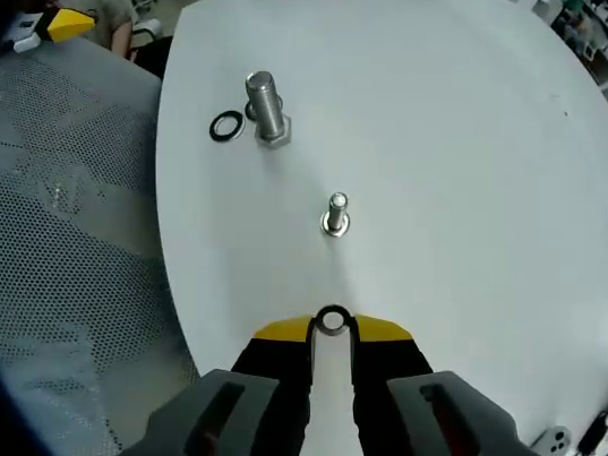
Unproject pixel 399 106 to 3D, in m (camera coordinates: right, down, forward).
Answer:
(0.090, -0.115, 0.196)

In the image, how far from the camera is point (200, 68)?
23.2 cm

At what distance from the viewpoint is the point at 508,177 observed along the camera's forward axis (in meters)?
0.17

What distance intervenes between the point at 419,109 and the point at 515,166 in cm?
12.5

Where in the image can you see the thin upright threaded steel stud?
[335, 214]

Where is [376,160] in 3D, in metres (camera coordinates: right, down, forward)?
(0.059, -0.056, 0.186)

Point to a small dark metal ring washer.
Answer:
(333, 320)

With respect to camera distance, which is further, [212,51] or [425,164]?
[212,51]

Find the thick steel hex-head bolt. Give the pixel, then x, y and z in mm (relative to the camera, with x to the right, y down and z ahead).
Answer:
(264, 109), at (-29, -82, 152)

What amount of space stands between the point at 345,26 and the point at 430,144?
20.2 cm

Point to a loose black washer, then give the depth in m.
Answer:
[227,126], 0.206 m

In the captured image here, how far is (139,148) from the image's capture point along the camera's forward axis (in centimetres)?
22.6

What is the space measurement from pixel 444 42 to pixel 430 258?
30.2 cm

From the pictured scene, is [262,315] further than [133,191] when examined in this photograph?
No

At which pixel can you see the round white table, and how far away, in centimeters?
(476, 155), 18.0 centimeters

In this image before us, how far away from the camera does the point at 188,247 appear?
0.19 meters

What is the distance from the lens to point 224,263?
0.18m

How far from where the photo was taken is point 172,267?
184 millimetres

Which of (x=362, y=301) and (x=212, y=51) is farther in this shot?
(x=212, y=51)

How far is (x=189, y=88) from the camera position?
225mm

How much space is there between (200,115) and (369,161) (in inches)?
6.86

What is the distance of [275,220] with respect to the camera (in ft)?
0.60
